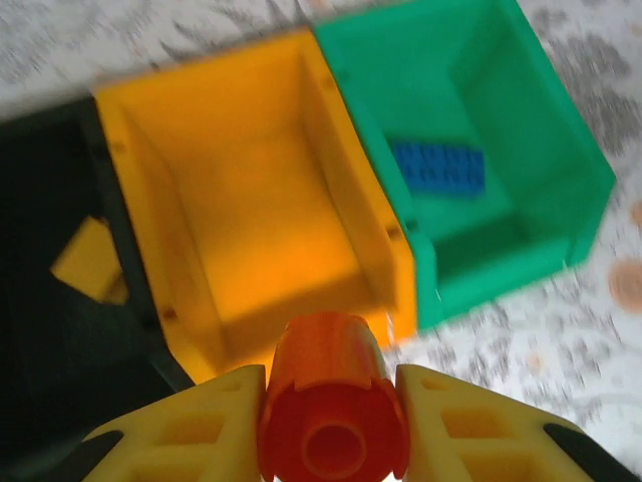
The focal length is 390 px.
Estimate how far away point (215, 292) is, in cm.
25.4
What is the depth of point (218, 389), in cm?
7.9
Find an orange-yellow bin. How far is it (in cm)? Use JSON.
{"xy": [264, 220], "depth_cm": 26.7}
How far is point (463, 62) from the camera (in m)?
0.274
